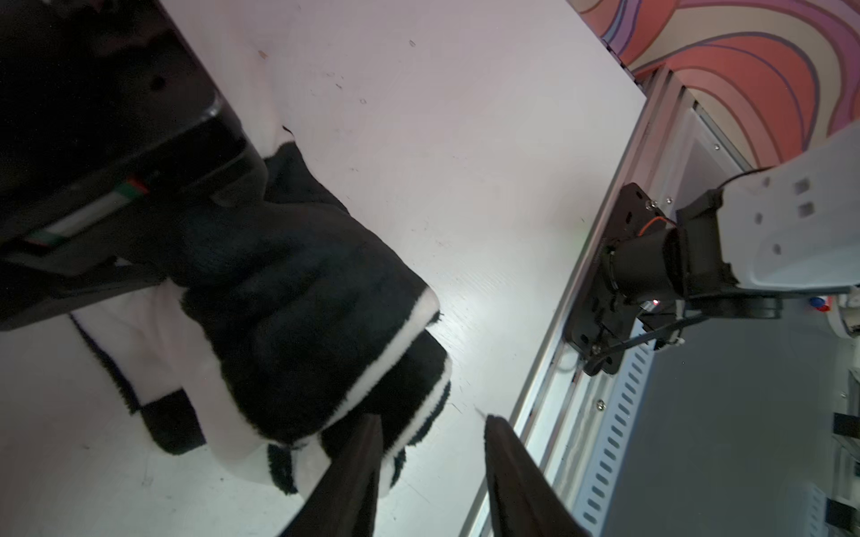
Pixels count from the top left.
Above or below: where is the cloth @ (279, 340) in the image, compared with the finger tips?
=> above
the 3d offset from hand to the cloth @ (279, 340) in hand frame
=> left by 56 mm, up by 14 mm and forward by 25 mm
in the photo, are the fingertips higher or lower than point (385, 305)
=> lower
